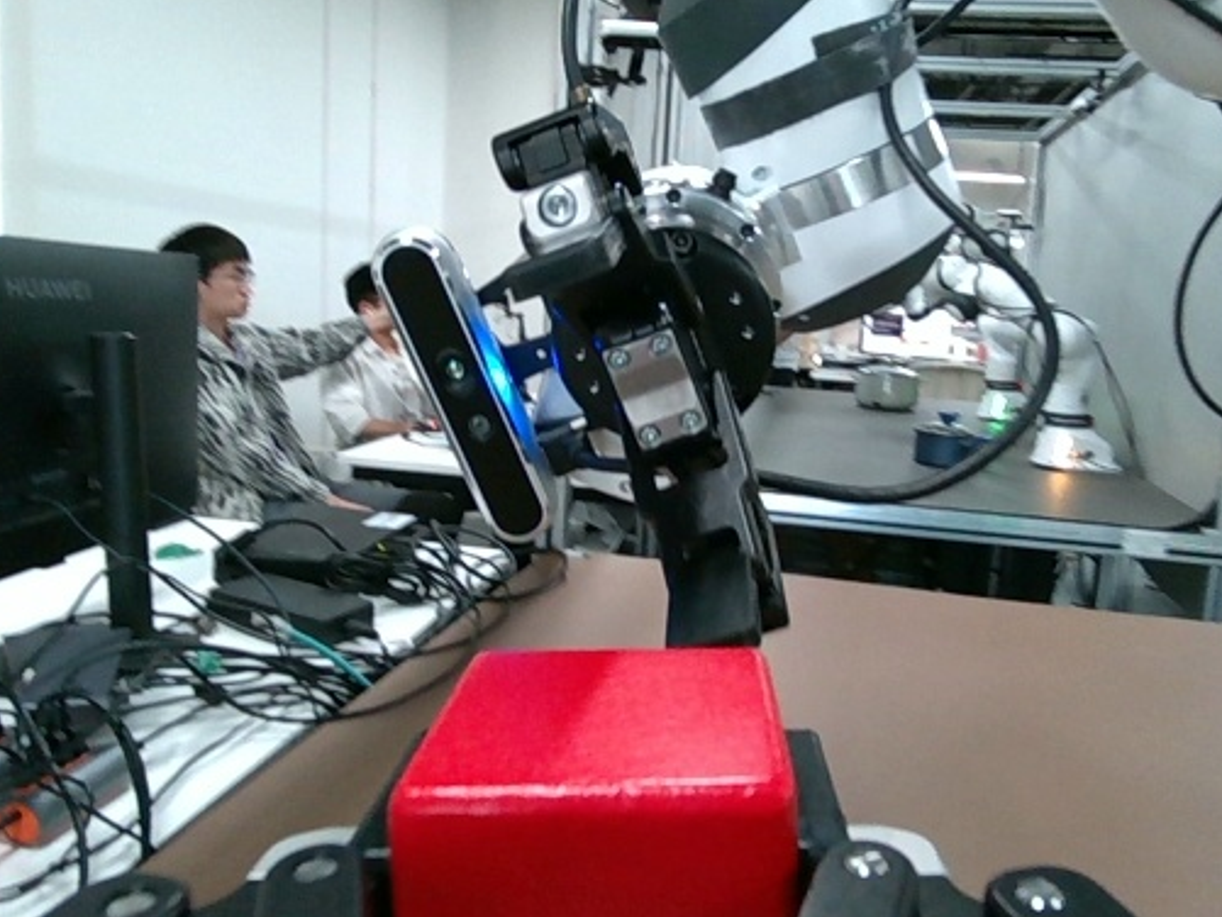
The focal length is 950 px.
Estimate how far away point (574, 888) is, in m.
0.12
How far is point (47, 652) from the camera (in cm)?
80.4
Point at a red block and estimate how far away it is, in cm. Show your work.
Location: (593, 808)
Edge pixels: (391, 823), (796, 823)
Span in pixels = 796 - 391 = 405 px
Real span ≈ 5.0 cm
Depth = focal length * real span / span in pixels = 950 * 5.0 / 405 = 11.7 cm
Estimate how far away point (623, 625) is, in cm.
115.9
